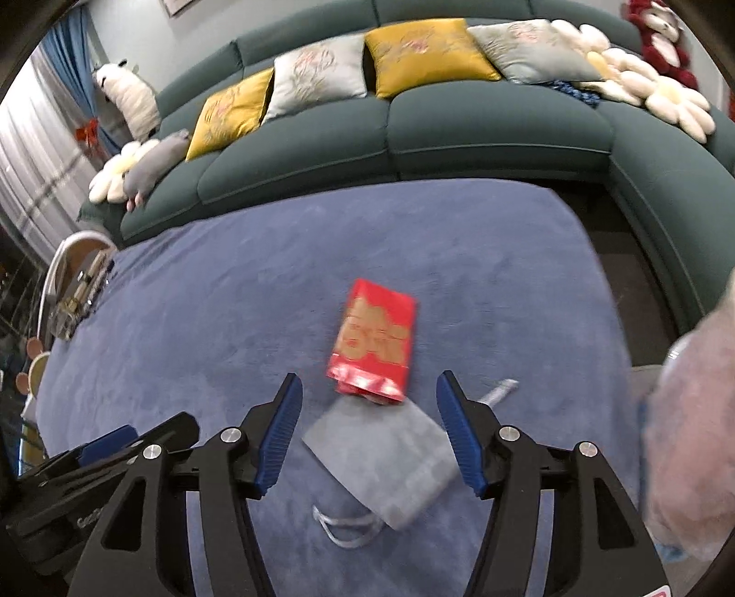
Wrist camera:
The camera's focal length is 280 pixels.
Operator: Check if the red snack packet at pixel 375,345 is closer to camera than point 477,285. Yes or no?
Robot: yes
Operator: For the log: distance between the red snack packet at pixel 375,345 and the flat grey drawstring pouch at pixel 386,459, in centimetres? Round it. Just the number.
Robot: 8
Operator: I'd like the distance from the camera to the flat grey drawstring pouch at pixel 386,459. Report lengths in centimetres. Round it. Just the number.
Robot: 17
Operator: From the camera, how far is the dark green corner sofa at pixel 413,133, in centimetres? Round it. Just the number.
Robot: 64
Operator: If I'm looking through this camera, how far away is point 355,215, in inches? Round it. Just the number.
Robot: 13
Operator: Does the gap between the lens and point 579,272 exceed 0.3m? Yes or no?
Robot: no
